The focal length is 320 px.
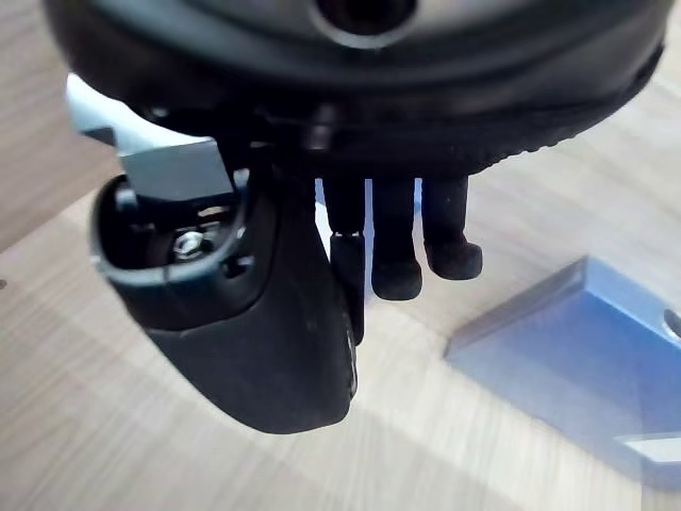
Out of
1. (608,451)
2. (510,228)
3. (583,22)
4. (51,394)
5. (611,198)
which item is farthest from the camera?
(608,451)

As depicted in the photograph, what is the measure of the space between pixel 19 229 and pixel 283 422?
0.503 metres

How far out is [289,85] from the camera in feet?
0.136

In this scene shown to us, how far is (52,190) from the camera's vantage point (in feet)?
1.308

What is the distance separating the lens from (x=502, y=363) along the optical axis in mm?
373

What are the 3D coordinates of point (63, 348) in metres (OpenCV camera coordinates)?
(-0.301, 0.094, 0.341)

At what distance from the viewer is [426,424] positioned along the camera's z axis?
39.0 cm

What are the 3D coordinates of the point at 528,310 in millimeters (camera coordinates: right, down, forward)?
(168, 46, 299)

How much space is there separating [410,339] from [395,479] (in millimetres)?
164

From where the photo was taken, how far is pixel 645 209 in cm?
20.9

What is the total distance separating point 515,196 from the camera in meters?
0.246

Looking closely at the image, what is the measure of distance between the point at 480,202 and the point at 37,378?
0.455m

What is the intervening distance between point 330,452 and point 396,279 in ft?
0.996

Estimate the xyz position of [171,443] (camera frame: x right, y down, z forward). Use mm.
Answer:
(-173, 180, 319)

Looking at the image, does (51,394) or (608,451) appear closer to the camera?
(51,394)

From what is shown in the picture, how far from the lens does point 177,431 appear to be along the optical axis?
32.4 cm

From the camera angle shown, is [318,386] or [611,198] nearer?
[318,386]

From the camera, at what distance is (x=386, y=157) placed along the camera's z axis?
0.198ft

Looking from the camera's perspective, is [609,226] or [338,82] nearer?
[338,82]

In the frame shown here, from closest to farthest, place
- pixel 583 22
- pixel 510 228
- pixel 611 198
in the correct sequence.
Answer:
1. pixel 583 22
2. pixel 611 198
3. pixel 510 228

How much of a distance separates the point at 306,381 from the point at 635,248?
0.878 ft

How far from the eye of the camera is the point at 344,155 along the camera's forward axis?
2.28 inches

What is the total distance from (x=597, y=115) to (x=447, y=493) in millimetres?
421
